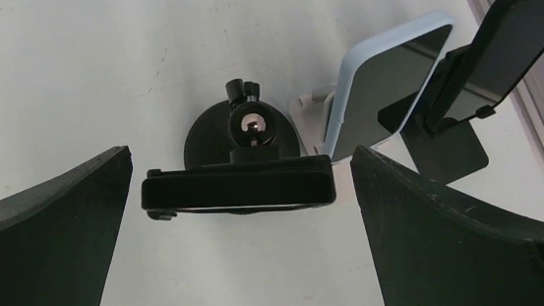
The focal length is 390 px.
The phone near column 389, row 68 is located 5 inches from the end effector's fingertips.
